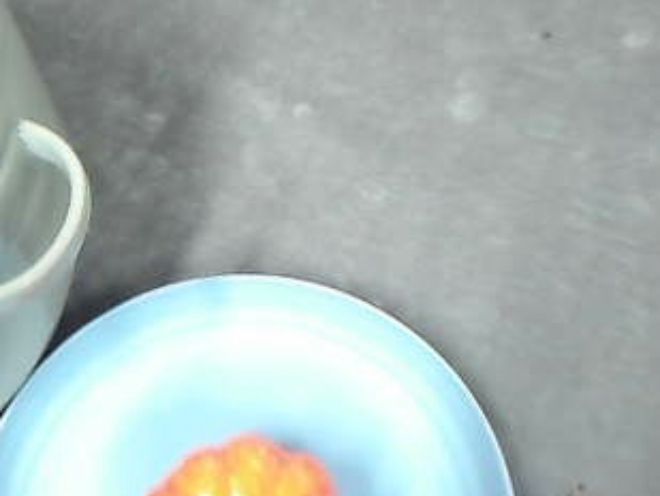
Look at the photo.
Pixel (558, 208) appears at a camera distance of 438 mm.
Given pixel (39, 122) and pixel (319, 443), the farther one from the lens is pixel (319, 443).
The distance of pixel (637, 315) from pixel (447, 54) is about 154 mm.
